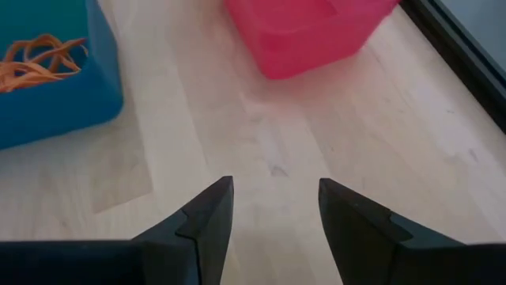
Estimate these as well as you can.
Query: Please say whether the red basket at [301, 34] lies to the right of the robot's hand. Format: JSON
Result: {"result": true}
Query: Please say whether the blue basket at [46, 110] lies to the right of the robot's hand. Format: JSON
Result: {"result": false}
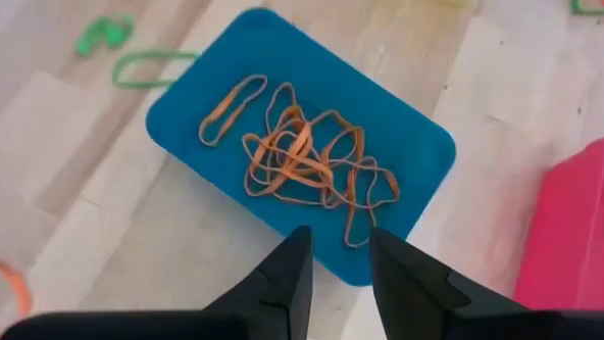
Query: Please say whether the blue rectangular basket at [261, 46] lies to the right of the robot's hand. Format: JSON
Result: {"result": false}
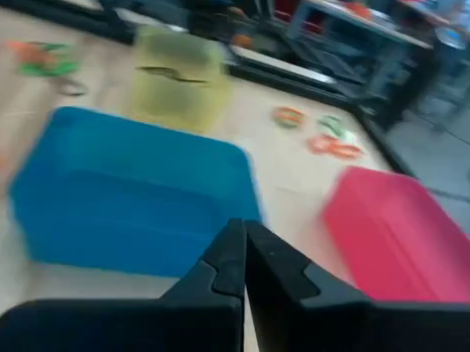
Query: Please say whether the blue basket at [130, 188] lies to the right of the robot's hand. Format: JSON
Result: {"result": false}
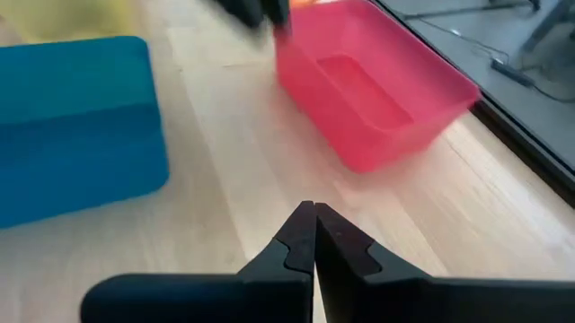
Query: Please say whether the yellow basket at [47, 21] lies to the right of the robot's hand. Format: JSON
Result: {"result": false}
